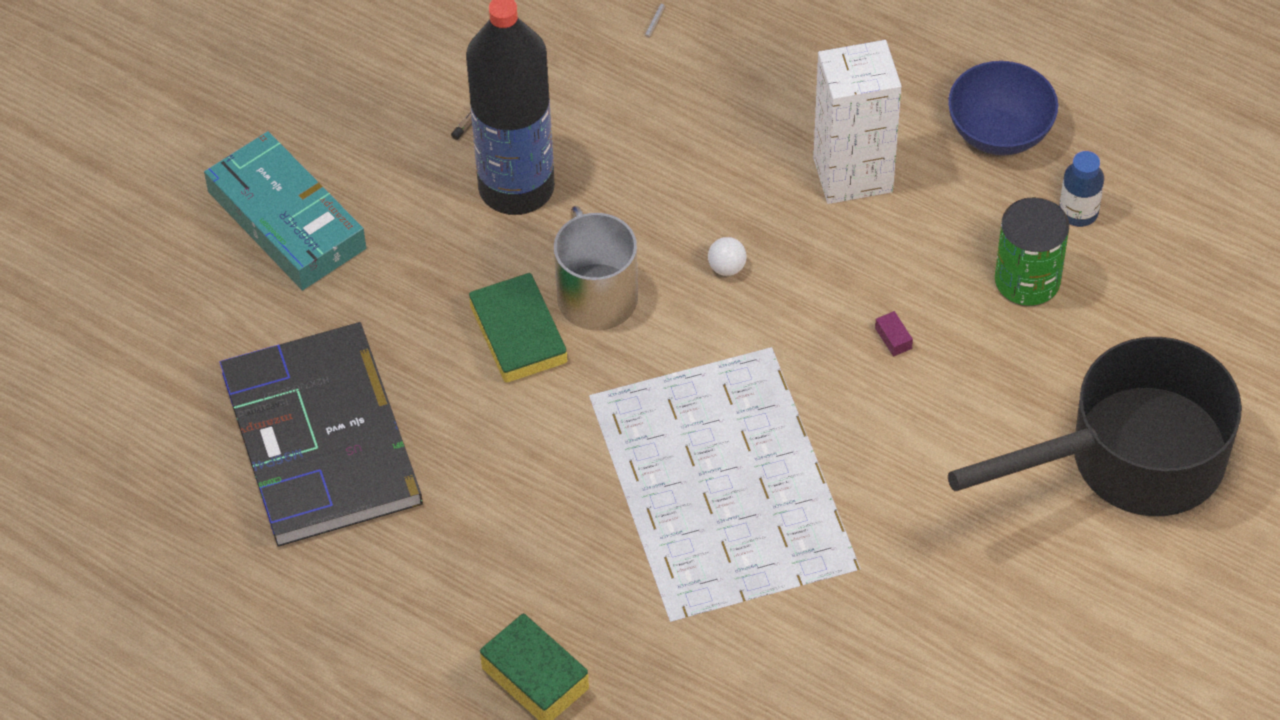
Say the depth of the block at [893, 333]. Give it in m. Just the number.
Answer:
3.63
What's the depth to pixel [179, 592] in m? Just the number.
Answer:
3.48
How far is pixel [241, 411] away from the block at [893, 333] in m? Just the number.
Answer:
0.72
Please verify whether the lens is less than 2 meters from the book at [320, 434]. True or false?
Answer:
False
The box at [285, 210] — depth in m? Just the number.
Answer:
3.71
